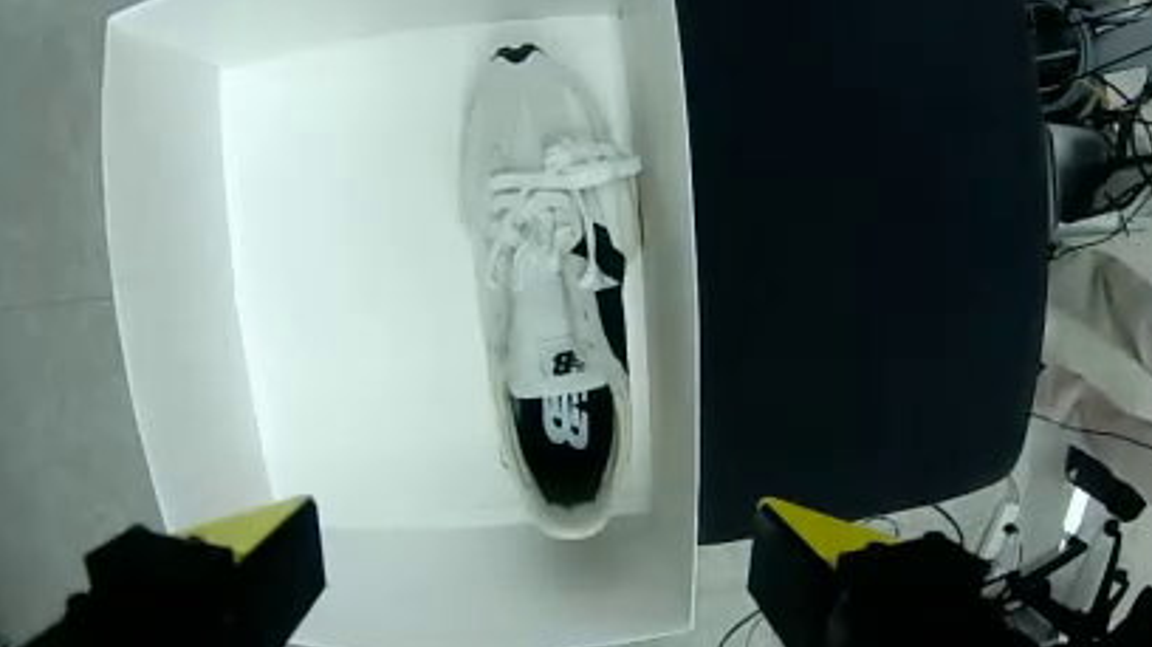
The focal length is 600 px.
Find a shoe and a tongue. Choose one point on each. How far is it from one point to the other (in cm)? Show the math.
Shoe: pixel (546, 173), depth: about 32.0 cm
Tongue: pixel (546, 368), depth: about 31.0 cm
Gap in the image plane: about 10.5 cm
Depth gap = 32.0 - 31.0 = 1.0 cm
Total distance = sqrt(gap in the image plane^2 + depth gap^2) = sqrt(10.5^2 + 1.0^2) = 10.5 cm
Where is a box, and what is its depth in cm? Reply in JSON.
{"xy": [295, 272], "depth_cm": 40.3}
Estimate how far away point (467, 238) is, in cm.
39.8
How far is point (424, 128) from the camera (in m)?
0.389
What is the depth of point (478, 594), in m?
0.350
